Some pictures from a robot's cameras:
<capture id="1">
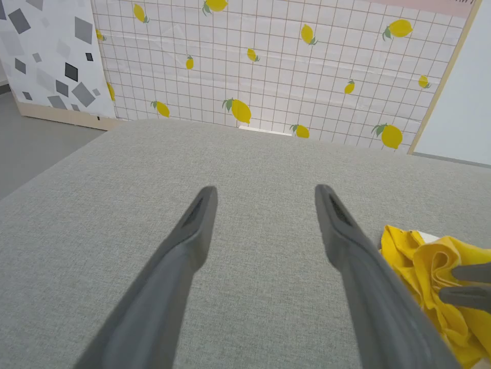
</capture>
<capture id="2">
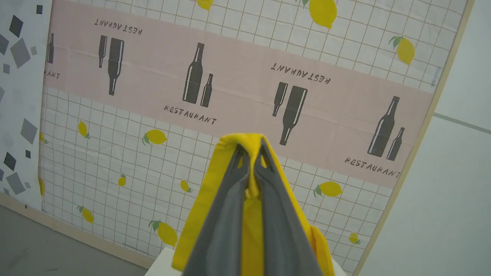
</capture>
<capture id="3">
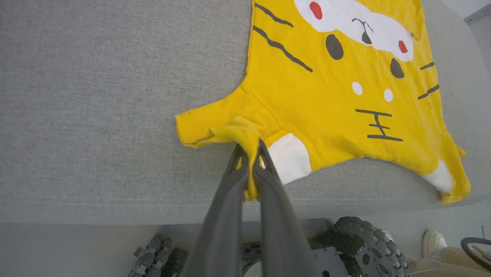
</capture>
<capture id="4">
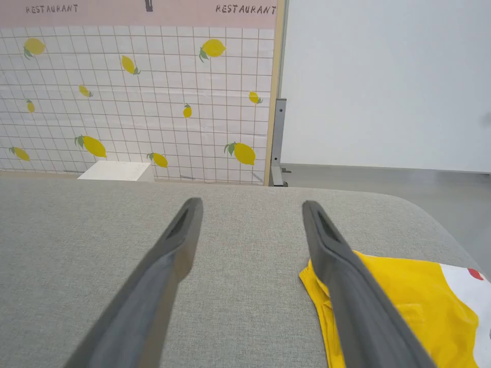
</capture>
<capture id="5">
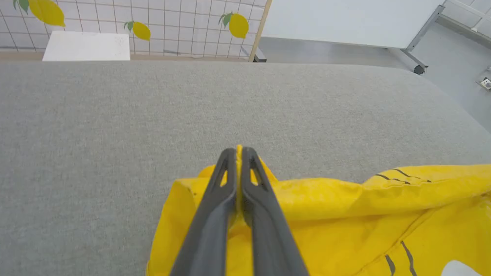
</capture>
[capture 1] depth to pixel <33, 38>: 98.3 cm
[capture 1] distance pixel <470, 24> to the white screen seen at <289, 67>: 55.9 cm
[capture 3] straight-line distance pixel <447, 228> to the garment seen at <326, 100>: 113.9 cm
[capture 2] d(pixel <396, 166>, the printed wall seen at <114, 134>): 92.4 cm
